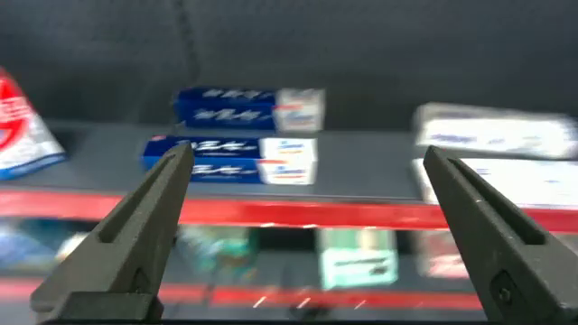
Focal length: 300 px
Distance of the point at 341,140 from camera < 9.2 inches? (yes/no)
No
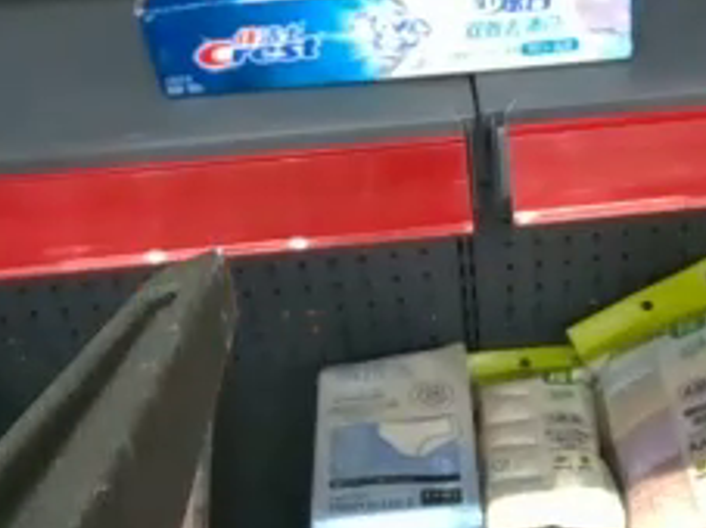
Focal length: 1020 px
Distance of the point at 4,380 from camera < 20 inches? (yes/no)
No
